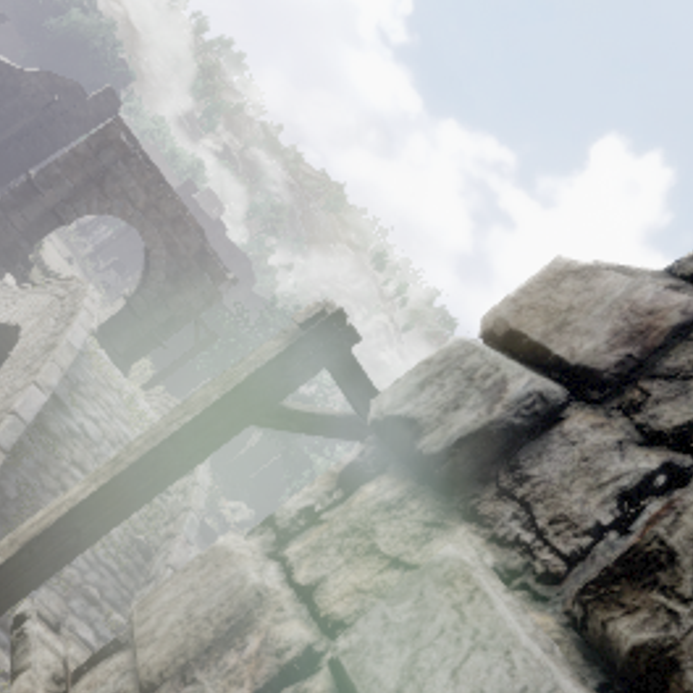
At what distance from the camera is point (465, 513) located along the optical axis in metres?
2.84

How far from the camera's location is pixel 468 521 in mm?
2802

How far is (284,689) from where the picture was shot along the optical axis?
8.73 ft

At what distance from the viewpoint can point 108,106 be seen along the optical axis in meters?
39.5

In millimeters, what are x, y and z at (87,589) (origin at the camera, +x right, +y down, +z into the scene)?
(-3965, 3705, 13048)

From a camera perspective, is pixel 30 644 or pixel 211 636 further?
pixel 30 644

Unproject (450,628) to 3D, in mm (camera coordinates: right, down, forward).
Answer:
(293, 793, 2392)

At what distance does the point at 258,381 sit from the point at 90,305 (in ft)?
38.3

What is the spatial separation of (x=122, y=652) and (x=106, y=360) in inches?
597

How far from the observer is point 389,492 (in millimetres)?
3162

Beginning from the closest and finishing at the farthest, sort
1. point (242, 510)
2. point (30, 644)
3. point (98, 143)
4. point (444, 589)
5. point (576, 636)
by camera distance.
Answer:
point (576, 636) < point (444, 589) < point (30, 644) < point (98, 143) < point (242, 510)

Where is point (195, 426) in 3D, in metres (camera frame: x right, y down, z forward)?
(-0.94, 0.49, 5.25)

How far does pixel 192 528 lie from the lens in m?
15.2

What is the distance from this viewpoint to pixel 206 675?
2.91 meters

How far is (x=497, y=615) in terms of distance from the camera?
234 cm

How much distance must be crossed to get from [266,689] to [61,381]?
43.0ft

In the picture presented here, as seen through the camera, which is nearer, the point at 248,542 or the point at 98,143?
the point at 248,542

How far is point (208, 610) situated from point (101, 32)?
71.9 m

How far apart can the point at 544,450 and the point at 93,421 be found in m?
13.4

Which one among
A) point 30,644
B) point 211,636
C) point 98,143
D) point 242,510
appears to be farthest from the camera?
point 242,510

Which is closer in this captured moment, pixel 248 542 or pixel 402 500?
pixel 402 500

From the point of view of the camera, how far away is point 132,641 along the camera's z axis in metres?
3.31

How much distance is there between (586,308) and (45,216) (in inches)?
1155
